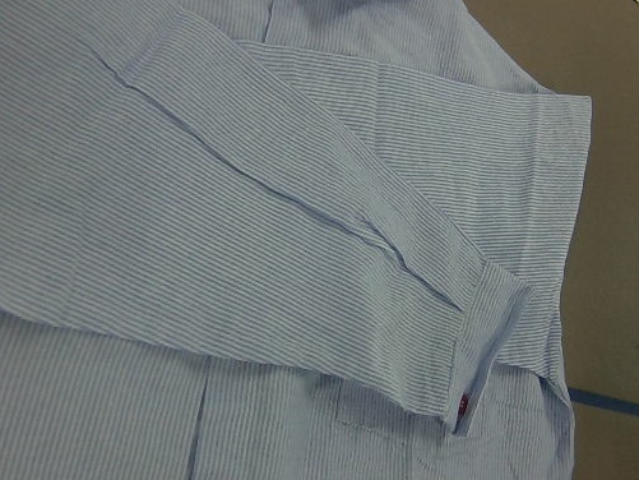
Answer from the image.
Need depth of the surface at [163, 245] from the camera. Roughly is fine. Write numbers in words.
Two hundred ninety-one millimetres
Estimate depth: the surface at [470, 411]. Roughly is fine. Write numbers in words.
Three hundred sixty millimetres
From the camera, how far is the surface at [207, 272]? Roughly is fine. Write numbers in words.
Two hundred ninety-nine millimetres
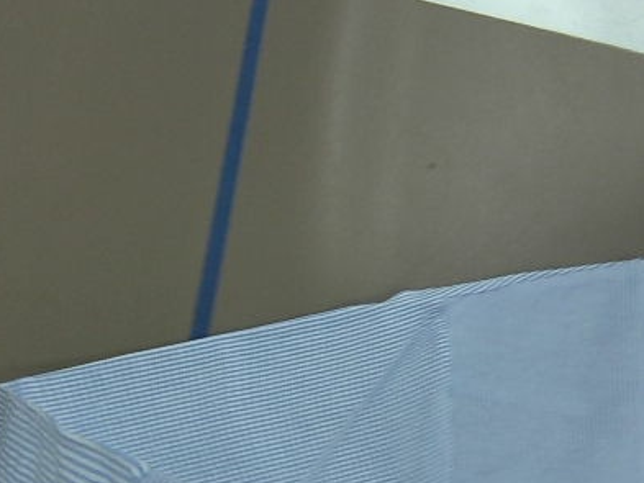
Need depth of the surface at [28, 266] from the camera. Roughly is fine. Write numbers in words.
Three hundred eighty-six millimetres
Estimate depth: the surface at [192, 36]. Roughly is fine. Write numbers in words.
Four hundred fifty-nine millimetres
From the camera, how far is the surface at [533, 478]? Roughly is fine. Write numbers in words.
Four hundred sixteen millimetres
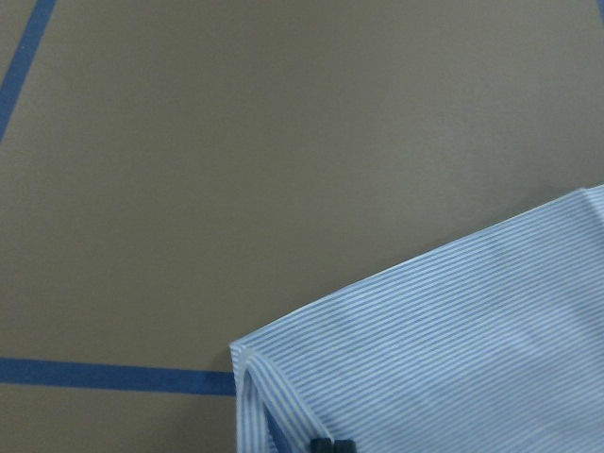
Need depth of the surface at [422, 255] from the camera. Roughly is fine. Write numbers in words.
Two hundred thirty-one millimetres
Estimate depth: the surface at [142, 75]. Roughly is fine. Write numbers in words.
Two hundred forty-three millimetres
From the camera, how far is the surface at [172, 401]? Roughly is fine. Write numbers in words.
One hundred eighty-five millimetres
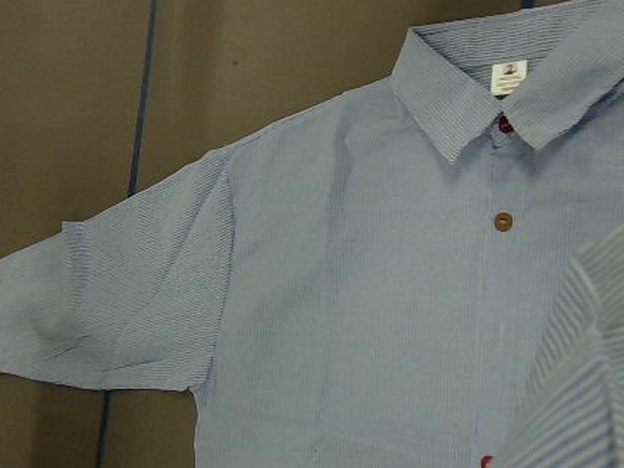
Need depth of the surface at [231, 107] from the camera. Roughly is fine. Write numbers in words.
Six hundred thirty-eight millimetres
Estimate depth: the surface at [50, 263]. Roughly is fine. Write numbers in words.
Seven hundred sixty-seven millimetres
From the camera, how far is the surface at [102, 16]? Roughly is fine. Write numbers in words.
Seven hundred sixty-five millimetres
